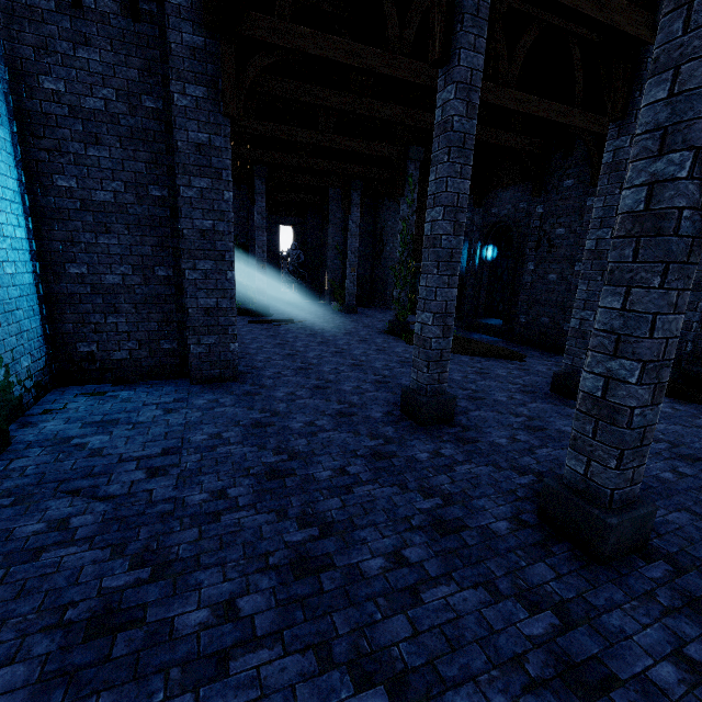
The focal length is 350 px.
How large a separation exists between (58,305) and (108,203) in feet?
7.19

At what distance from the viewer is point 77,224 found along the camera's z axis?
6617mm

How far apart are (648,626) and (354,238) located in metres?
18.6

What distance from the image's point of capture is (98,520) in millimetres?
3580

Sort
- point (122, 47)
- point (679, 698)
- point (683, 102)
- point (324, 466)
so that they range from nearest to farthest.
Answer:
point (679, 698), point (683, 102), point (324, 466), point (122, 47)

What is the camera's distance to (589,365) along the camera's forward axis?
335cm

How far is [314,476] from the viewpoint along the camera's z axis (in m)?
4.48

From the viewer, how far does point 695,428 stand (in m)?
6.47

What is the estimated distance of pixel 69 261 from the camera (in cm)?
670

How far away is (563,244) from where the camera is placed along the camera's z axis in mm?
11703

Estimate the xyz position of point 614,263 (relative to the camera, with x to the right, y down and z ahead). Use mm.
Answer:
(2335, -772, 3107)

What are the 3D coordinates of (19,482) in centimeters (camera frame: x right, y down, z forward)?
(-391, 154, 413)

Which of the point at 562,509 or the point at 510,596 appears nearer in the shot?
the point at 510,596

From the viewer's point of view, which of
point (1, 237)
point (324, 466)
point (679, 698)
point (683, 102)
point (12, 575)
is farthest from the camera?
point (1, 237)

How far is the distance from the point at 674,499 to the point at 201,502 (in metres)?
5.67

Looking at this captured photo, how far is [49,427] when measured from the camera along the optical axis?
18.0ft

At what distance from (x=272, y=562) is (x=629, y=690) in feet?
8.85

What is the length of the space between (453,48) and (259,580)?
683 centimetres

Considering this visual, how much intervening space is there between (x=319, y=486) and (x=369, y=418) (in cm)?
216

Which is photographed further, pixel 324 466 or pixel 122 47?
pixel 122 47

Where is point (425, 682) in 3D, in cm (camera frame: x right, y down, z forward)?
(48, 217, 229)

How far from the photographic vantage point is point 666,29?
2.69m

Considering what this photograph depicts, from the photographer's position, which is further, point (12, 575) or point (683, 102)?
point (12, 575)
